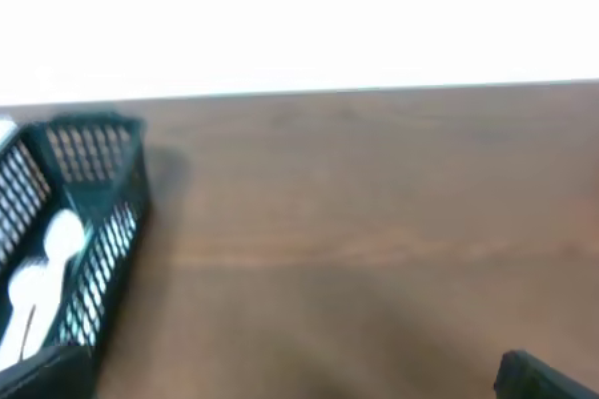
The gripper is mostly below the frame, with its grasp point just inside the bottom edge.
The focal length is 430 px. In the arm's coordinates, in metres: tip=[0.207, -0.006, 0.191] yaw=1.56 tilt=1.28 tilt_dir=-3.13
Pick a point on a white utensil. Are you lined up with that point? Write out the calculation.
White utensil: pixel (48, 285)
Going straight down, the gripper lands: below the image
Gap right in the image ~ -0.224 m
Gap up in the image ~ 0.192 m
Image right, in the arm's axes = (cos(yaw), sin(yaw)) = (cos(1.56), sin(1.56)) = (0.011, 1.000)
Image up, in the arm's axes = (-sin(yaw), cos(yaw)) = (-1.000, 0.011)
Move = gap right * image right + gap up * image up = -0.224 * (0.011, 1.000) + 0.192 * (-1.000, 0.011) = (-0.194, -0.222) m
Target = tip + move = (0.207, -0.006) + (-0.194, -0.222) = (0.013, -0.228) m
Length of the move = sqrt((-0.194)**2 + (-0.222)**2) = 0.295 m
Lined up (within 0.02 m)? 0.295 >= 0.02, so no
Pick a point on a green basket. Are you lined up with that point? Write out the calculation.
Green basket: pixel (115, 212)
Going straight down, the gripper lands: below the image
Gap right in the image ~ -0.154 m
Gap up in the image ~ 0.219 m
Image right, in the arm's axes = (cos(yaw), sin(yaw)) = (cos(1.56), sin(1.56)) = (0.011, 1.000)
Image up, in the arm's axes = (-sin(yaw), cos(yaw)) = (-1.000, 0.011)
Move = gap right * image right + gap up * image up = -0.154 * (0.011, 1.000) + 0.219 * (-1.000, 0.011) = (-0.221, -0.152) m
Target = tip + move = (0.207, -0.006) + (-0.221, -0.152) = (-0.014, -0.158) m
Length of the move = sqrt((-0.221)**2 + (-0.152)**2) = 0.268 m
Lined up (within 0.02 m)? 0.268 >= 0.02, so no
